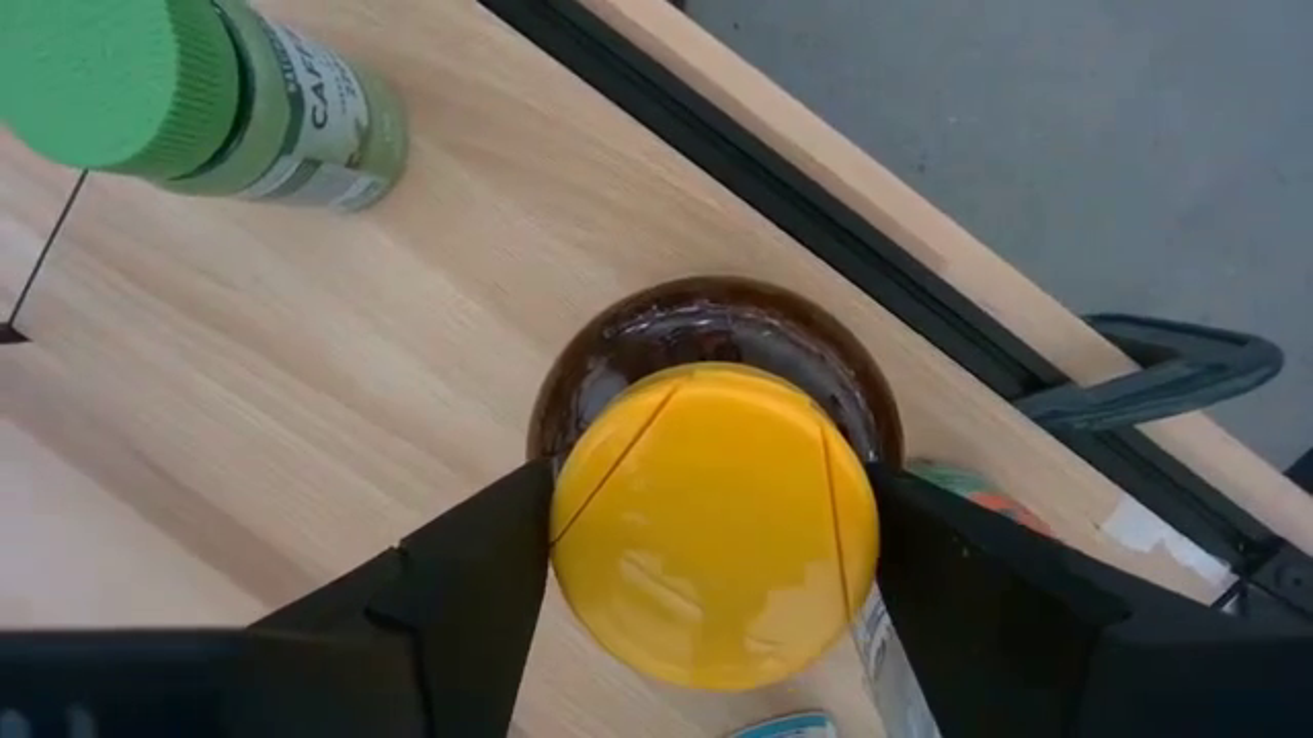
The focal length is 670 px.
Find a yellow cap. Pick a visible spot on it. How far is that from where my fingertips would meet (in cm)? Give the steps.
Where the fingertips would meet: pixel (717, 487), depth ~ 10.9 cm
Yellow cap: pixel (719, 534), depth ~ 8.8 cm
Forward = object depth - fingertip depth = 8.8 - 10.9 = -2.1 cm
Right of the fingertips ~ -0.2 cm
Down from the fingertips ~ 0.3 cm
Total distance = sqrt(forward**2 + right**2 + down**2) = sqrt((-2.1)**2 + (-0.2)**2 + 0.3**2) = 2.1 cm
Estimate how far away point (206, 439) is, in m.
0.251
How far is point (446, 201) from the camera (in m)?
0.226
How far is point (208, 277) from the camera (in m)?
0.240
